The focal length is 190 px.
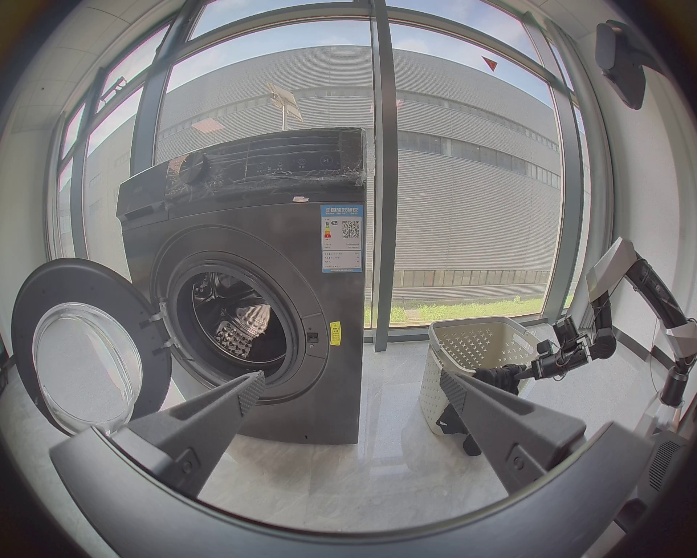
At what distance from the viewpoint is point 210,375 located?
40.7 centimetres

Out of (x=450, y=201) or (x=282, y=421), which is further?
(x=450, y=201)

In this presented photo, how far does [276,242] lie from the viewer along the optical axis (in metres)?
0.30

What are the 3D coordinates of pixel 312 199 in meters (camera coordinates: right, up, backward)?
(-0.056, 0.122, -0.278)

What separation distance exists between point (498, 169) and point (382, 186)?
76.8 cm

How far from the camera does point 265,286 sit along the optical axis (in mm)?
329

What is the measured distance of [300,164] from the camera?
0.26 metres

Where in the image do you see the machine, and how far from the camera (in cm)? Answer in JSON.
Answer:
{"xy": [291, 239], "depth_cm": 29.8}

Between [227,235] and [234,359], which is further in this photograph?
[234,359]

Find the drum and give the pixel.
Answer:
[231,323]

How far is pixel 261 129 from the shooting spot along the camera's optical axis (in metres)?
0.74

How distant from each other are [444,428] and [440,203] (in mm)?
977

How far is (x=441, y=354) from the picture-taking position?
0.49 meters

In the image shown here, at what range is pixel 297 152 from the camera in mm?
253

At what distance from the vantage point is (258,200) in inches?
10.75

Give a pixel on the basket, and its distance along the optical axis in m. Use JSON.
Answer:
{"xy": [476, 348], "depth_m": 0.663}

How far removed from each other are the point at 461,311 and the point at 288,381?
44.32 inches

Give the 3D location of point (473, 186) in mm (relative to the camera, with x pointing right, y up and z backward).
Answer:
(685, 503, -855)

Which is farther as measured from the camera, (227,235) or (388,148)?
(388,148)

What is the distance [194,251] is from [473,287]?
1327 millimetres
